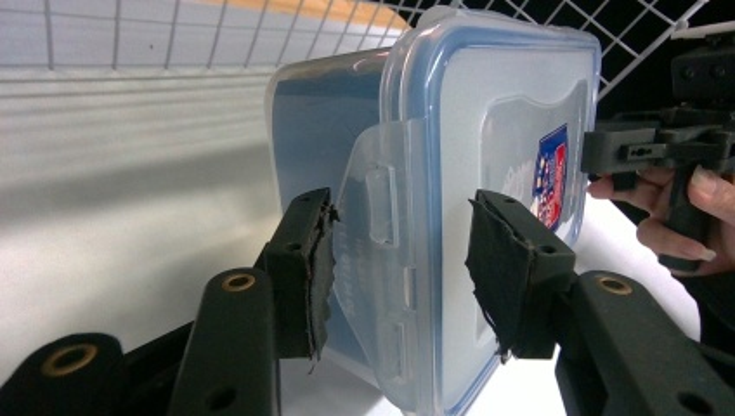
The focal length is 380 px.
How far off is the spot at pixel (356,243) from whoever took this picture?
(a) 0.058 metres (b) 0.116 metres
b
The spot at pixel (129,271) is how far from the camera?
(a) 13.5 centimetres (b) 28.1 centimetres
a
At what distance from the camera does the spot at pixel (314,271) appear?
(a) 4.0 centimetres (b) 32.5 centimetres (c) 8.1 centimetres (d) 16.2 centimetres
c
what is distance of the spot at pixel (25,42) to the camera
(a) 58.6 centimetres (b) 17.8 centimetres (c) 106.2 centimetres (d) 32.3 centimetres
b
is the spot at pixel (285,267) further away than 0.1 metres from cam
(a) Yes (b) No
b
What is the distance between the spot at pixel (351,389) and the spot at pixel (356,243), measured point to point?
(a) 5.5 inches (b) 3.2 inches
b
